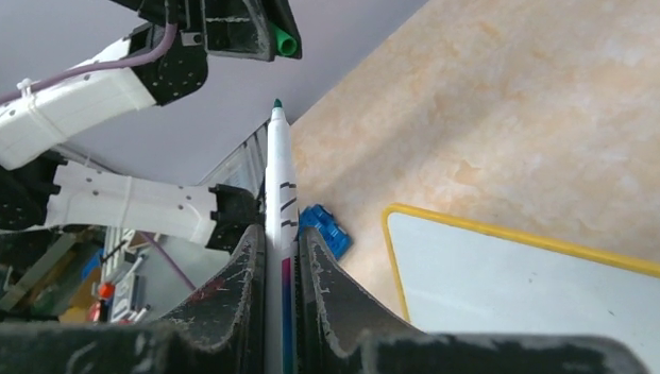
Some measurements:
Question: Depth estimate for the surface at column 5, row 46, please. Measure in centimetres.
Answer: 66.7 centimetres

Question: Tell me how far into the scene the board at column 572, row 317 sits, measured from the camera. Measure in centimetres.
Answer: 28.3 centimetres

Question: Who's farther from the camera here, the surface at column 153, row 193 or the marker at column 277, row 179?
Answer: The surface at column 153, row 193

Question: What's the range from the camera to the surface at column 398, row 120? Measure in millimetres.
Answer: 671 millimetres

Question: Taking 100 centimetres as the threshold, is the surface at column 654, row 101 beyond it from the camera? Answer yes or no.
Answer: No

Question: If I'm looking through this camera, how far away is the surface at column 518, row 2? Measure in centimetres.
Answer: 62.1 centimetres

